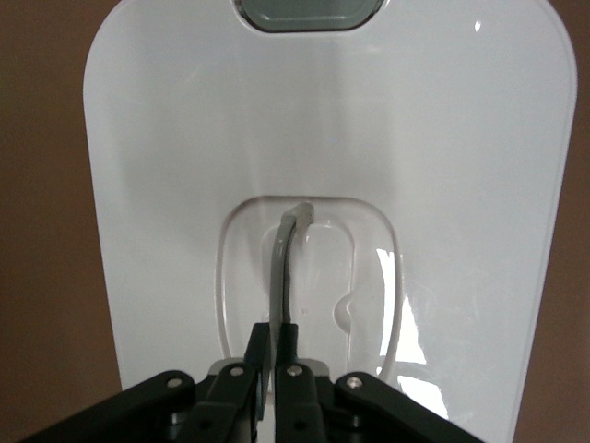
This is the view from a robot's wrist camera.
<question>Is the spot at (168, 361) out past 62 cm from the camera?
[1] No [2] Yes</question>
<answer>1</answer>
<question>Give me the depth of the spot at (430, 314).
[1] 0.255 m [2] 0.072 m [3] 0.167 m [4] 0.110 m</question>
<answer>1</answer>
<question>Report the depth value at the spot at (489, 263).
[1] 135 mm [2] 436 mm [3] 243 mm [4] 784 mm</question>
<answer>3</answer>
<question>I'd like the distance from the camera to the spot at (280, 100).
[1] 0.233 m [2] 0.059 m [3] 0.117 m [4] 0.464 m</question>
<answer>1</answer>
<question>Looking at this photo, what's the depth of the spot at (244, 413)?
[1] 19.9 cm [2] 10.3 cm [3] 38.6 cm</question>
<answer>2</answer>
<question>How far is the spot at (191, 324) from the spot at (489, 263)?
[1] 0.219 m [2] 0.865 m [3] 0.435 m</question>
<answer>1</answer>
